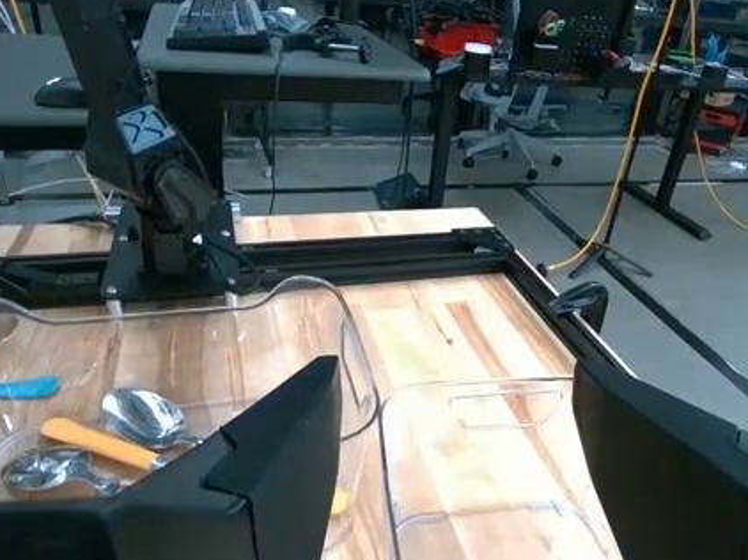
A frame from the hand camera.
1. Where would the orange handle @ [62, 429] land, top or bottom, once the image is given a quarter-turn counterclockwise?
Bottom.
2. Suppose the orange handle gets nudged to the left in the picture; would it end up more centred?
No.
